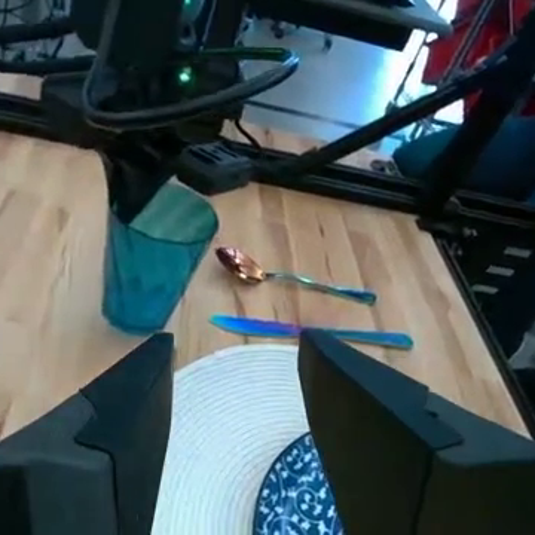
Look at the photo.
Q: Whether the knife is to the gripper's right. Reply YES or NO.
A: YES
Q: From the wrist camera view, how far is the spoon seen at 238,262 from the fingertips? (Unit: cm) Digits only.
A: 44.3
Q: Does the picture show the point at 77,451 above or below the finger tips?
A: below
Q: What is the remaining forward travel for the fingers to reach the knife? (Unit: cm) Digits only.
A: 35.4
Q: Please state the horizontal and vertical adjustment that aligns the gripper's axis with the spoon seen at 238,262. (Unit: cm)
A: right by 3.5 / down by 12.2
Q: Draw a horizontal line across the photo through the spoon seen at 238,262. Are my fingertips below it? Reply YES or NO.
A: YES
